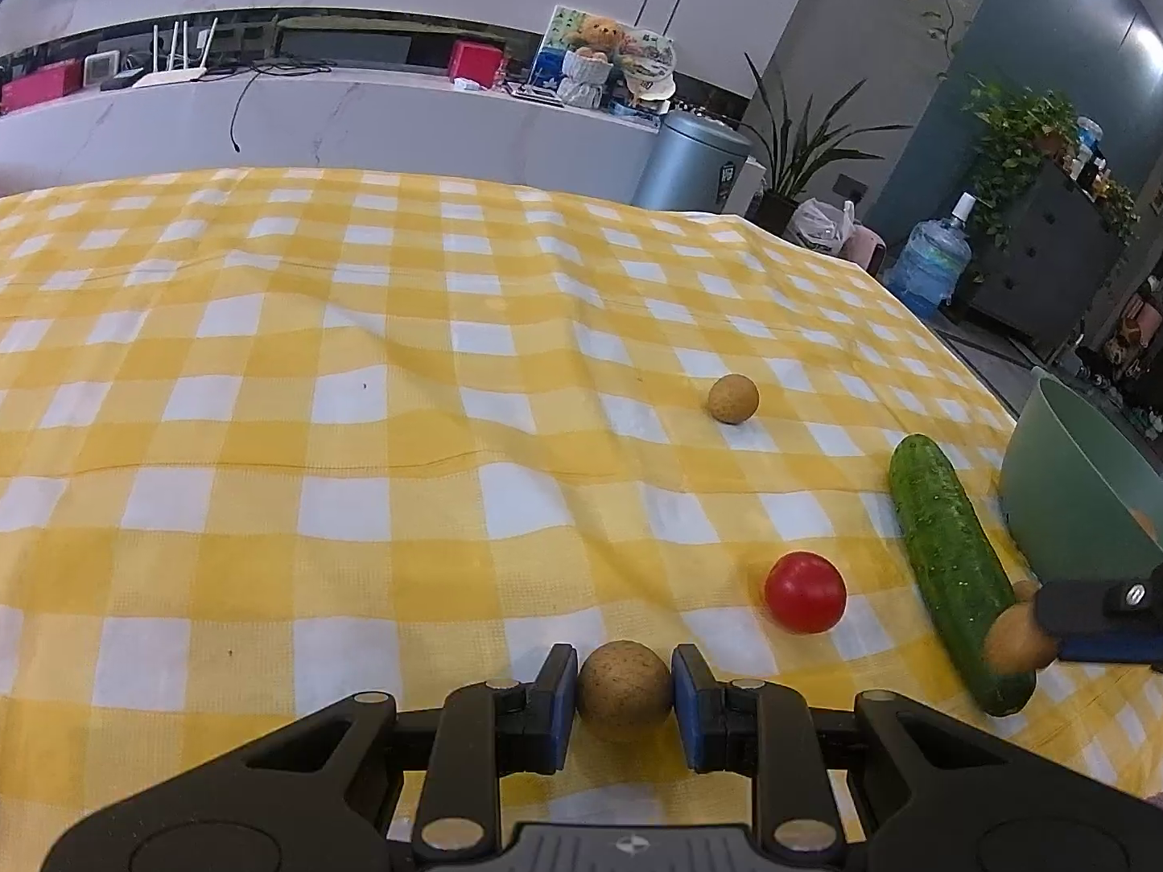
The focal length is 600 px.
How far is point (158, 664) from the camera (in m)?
0.121
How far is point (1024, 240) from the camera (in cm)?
211.4
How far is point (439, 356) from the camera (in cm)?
24.9
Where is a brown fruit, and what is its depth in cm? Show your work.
Position in the image: (624, 688)
Endpoints: (622, 639), (627, 736)
Span in pixels = √((627 - 622)² + (736 - 639)²) = 97 px
Real span ≈ 2.3 cm
Depth = focal length · real span / span in pixels = 600 · 2.3 / 97 = 14.2 cm
